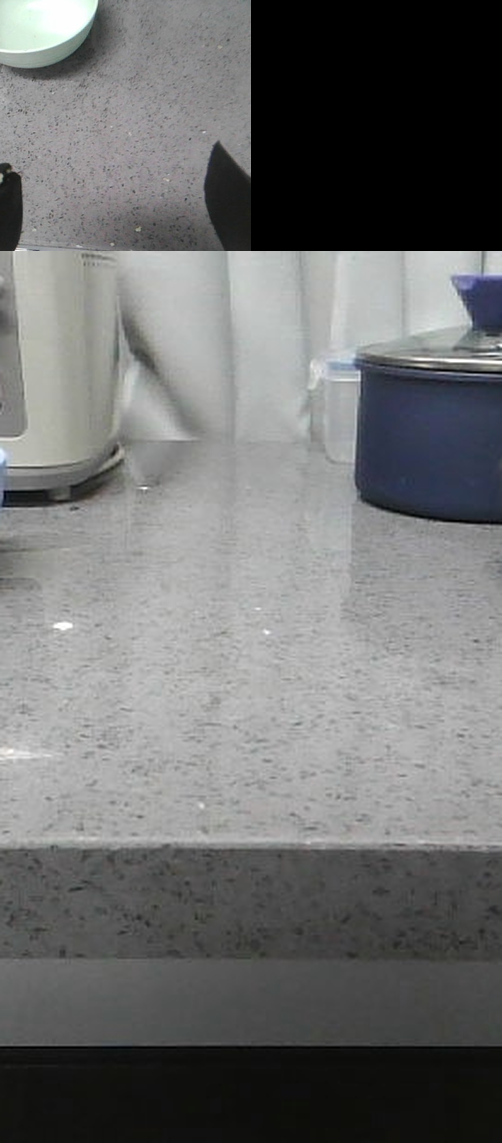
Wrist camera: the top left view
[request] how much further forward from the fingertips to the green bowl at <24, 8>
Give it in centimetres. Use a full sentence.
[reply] Counting only the direction the gripper points, the green bowl at <24, 8> is ahead of the jaw tips by 26.4 centimeters.
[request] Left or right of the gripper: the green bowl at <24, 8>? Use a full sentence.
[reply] The side of the gripper that the green bowl at <24, 8> is on is the left.
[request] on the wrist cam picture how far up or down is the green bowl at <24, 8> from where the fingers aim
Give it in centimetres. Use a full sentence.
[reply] In the eye-in-hand camera, the up/down gap between the gripper's aim and the green bowl at <24, 8> is 4.5 centimeters up.
